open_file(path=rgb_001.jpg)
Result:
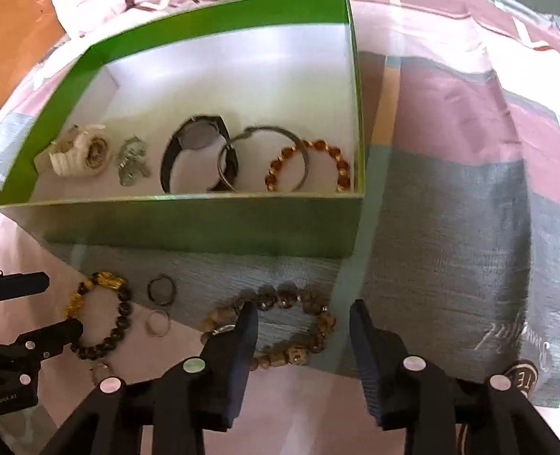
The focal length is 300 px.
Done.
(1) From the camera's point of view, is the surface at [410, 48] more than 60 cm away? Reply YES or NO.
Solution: NO
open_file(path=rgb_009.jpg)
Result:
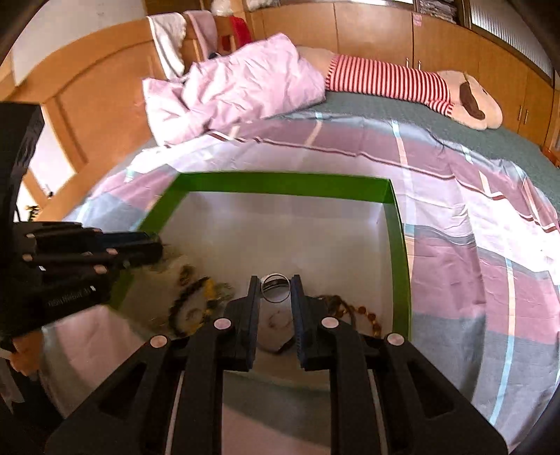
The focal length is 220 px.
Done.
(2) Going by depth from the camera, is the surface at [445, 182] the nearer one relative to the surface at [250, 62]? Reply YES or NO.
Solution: YES
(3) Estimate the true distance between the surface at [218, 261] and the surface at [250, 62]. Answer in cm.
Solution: ~60.6 cm
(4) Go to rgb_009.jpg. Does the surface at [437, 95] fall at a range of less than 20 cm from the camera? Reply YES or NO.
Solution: NO
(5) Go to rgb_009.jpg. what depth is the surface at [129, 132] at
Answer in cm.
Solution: ~50.0 cm
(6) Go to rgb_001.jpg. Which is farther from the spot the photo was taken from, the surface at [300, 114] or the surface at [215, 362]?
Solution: the surface at [300, 114]
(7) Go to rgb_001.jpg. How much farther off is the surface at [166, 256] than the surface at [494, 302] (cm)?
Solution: ~5.2 cm
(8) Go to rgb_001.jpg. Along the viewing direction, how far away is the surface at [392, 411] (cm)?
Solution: ~6.2 cm
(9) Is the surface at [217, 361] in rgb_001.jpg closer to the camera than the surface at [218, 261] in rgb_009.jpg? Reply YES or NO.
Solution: YES
